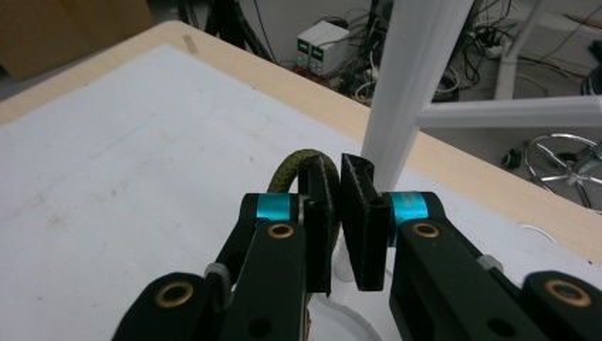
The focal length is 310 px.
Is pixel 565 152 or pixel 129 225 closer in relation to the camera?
pixel 129 225

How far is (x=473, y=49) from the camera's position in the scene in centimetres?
160.5

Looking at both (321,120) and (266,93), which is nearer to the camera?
(321,120)

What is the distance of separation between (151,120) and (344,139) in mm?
237

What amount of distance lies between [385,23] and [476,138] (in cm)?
63.3

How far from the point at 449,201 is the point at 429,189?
0.070 ft

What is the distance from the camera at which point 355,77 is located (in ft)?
4.742

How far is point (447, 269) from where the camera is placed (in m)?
0.055

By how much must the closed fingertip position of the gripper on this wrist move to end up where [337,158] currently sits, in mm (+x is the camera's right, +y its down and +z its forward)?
(31, -19, 228)

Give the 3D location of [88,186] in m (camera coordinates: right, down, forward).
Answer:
(-0.220, 0.017, 0.318)

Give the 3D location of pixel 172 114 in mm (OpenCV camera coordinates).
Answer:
(-160, -69, 384)

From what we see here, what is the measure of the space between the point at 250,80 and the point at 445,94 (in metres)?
1.173

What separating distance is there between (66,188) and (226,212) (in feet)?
0.568

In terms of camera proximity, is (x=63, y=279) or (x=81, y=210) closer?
(x=63, y=279)

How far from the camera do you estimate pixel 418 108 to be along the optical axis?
104mm

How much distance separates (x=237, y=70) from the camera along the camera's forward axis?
456 millimetres

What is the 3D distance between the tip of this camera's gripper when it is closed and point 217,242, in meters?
0.197

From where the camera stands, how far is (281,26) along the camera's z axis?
1772 mm

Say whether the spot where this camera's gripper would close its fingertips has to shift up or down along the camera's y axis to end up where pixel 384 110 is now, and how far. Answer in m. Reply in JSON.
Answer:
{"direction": "up", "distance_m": 0.028}

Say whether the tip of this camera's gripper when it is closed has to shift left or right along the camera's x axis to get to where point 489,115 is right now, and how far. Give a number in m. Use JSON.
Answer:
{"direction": "right", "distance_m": 0.045}

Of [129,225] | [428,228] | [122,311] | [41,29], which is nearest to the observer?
[428,228]

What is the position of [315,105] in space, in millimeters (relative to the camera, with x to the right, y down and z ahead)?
(20, -84, 404)

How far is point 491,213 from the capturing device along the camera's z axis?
297 millimetres

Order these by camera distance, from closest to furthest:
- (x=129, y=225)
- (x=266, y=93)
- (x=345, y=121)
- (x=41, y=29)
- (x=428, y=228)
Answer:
(x=428, y=228)
(x=129, y=225)
(x=345, y=121)
(x=266, y=93)
(x=41, y=29)

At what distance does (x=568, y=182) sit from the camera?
1023 millimetres

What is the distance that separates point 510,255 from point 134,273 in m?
0.329

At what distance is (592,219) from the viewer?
1.006 feet
